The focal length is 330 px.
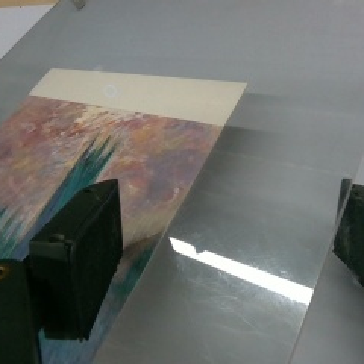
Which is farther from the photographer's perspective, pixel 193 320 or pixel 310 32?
pixel 310 32

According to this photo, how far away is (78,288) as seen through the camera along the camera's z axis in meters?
0.067

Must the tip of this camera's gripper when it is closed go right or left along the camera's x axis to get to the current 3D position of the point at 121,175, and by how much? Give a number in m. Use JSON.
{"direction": "left", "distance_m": 0.035}

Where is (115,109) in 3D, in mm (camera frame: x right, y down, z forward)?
(-28, -31, 145)

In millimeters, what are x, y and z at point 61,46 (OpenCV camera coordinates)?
(-91, -103, 255)

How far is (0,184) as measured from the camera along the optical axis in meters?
0.149

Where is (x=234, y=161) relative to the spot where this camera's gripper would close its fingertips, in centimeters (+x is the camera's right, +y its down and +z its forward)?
(0.6, -1.7, 2.2)

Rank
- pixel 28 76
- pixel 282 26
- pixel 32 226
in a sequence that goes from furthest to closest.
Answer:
1. pixel 28 76
2. pixel 282 26
3. pixel 32 226

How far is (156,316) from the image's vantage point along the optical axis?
10.1 centimetres

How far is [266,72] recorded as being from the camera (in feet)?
0.514

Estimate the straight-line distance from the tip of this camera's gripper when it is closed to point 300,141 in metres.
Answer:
0.048

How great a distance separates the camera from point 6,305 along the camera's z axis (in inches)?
2.24

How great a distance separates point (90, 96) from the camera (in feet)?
0.525

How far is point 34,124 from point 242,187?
0.109 metres

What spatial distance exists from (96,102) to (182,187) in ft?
0.276

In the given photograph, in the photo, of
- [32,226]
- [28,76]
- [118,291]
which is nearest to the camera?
[118,291]

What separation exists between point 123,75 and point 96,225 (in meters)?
0.103

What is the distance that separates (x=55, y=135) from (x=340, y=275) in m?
0.129

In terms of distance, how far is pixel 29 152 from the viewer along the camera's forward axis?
154 millimetres

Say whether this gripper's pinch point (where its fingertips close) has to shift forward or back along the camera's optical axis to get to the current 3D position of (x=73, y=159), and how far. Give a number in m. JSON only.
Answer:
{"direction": "forward", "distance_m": 0.026}

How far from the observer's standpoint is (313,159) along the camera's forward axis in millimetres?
128

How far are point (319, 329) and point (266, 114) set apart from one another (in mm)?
90

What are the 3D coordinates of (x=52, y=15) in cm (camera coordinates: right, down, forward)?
(-11.0, -14.1, 28.5)

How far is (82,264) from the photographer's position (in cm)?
6.9

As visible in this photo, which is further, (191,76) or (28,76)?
(28,76)

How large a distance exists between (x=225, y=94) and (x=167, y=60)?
8.4cm

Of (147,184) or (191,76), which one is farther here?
(191,76)
